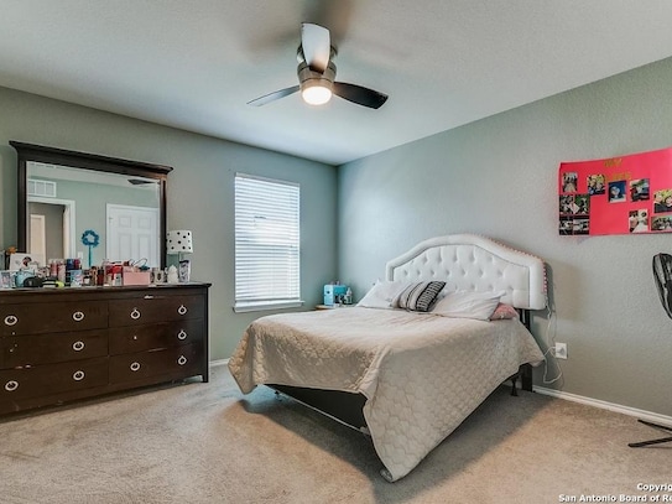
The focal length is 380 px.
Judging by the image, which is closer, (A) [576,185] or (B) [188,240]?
(A) [576,185]

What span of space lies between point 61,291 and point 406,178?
3491 millimetres

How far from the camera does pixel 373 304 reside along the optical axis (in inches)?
150

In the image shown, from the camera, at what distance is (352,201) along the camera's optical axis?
5.07 m

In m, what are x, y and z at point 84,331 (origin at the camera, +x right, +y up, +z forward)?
(-1.93, -0.61, 2.80)

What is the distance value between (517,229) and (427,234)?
0.94 meters

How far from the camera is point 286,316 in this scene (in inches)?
118

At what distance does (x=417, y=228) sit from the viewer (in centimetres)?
426

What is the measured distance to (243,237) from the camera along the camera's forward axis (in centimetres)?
439

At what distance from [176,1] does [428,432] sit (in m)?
2.68

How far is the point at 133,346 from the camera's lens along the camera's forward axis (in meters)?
3.04

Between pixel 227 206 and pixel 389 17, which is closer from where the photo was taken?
pixel 389 17

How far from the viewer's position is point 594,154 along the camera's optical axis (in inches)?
120

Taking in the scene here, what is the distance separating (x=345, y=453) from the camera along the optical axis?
7.17ft

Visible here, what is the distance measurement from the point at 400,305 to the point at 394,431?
5.61 ft

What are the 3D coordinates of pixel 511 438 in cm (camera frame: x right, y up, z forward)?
(109, -116, 243)

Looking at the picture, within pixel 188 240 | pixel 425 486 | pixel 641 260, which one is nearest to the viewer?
pixel 425 486

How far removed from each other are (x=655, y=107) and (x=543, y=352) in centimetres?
199

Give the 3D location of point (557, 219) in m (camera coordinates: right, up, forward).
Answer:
(1.82, 0.27, 3.24)

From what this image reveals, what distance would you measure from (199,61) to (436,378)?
8.42 feet

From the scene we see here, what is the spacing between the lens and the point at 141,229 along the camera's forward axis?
11.5ft

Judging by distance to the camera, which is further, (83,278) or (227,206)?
(227,206)

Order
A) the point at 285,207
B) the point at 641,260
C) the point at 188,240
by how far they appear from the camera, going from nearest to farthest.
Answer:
the point at 641,260
the point at 188,240
the point at 285,207
